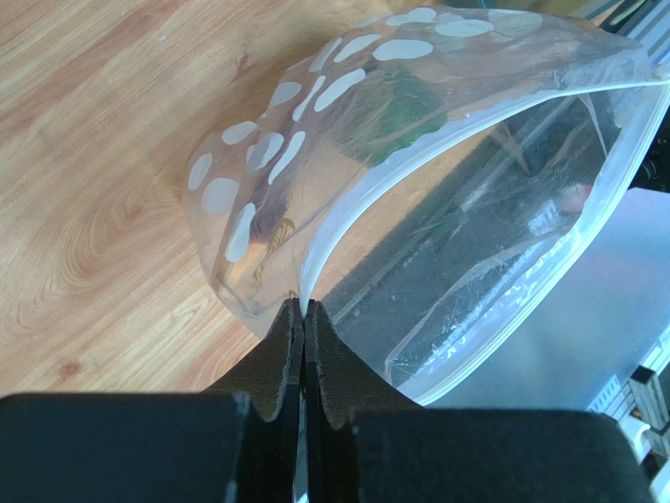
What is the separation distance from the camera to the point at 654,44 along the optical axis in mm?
603

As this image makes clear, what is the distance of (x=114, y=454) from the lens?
0.096 feet

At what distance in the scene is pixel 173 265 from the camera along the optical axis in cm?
35.0

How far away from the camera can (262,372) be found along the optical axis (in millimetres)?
86

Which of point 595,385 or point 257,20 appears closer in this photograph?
point 257,20

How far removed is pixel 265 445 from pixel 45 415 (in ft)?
0.071

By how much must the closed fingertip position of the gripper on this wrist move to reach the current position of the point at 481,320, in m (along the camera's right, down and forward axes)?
(0.070, 0.008, 0.042)

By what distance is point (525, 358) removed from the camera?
2.033ft

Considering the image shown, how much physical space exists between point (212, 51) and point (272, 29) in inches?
2.04

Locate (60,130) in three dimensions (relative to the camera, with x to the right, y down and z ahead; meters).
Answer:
(-0.183, -0.080, 0.290)

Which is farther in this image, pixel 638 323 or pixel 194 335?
pixel 638 323

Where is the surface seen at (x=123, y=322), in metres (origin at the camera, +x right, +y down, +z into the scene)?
(-0.164, 0.055, 0.340)

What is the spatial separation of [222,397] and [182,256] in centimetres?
33.8

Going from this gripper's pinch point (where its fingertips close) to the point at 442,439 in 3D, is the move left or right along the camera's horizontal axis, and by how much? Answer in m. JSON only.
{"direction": "right", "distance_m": 0.018}

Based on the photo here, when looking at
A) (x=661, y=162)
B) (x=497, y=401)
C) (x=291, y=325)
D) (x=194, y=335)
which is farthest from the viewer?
(x=497, y=401)

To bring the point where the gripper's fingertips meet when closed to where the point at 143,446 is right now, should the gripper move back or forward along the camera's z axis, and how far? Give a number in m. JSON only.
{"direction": "back", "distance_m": 0.119}

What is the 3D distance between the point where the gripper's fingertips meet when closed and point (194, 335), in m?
0.253

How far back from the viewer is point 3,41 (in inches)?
10.38

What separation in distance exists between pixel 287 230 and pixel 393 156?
4.2 cm

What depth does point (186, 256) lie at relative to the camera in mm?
354

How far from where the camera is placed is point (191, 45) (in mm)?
320

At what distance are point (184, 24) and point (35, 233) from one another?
179 mm

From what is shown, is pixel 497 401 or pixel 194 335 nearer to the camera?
pixel 194 335

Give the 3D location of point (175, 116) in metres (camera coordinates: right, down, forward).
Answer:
(-0.117, -0.099, 0.326)

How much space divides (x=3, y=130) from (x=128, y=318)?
0.154 m

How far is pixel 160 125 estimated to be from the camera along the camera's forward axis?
12.64 inches

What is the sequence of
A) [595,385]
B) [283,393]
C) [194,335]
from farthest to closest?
[595,385] → [194,335] → [283,393]
